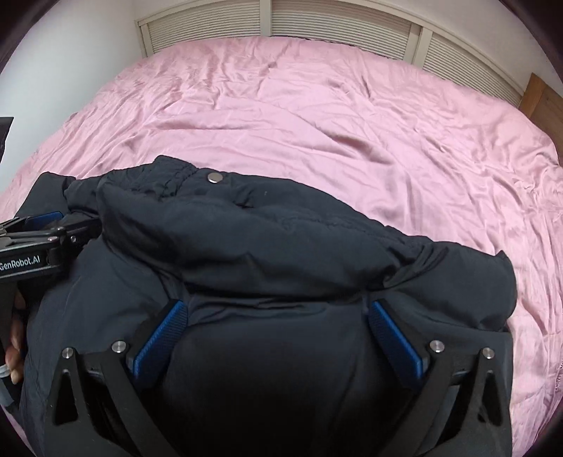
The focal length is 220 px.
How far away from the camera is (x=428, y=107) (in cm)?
35.9

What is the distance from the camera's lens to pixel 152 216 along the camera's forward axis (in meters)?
0.122

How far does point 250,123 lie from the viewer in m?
0.285

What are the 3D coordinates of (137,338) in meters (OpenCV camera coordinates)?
(-0.058, 0.041, 0.069)

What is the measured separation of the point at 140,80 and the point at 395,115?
2.258 ft

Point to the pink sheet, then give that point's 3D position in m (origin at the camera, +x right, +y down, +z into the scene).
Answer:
[352,116], at (0.119, -0.197, 0.301)

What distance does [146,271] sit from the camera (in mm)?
132

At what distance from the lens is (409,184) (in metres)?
0.220

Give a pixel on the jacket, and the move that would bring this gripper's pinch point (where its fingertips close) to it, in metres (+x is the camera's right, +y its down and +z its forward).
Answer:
(281, 239), offset (0.000, -0.036, -0.005)

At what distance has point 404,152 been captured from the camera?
0.881 feet

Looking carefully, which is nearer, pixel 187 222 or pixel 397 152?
pixel 187 222

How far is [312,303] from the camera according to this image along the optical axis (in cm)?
12.8

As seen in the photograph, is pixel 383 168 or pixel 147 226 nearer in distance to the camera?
pixel 147 226

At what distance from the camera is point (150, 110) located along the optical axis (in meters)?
0.320

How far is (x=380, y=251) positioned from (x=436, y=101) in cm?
57.4

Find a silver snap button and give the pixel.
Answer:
(213, 177)

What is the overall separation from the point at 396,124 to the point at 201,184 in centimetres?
34.4

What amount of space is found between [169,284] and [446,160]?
41.5 cm

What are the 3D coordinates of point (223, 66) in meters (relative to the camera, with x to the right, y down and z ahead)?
(-0.143, -0.441, 0.421)
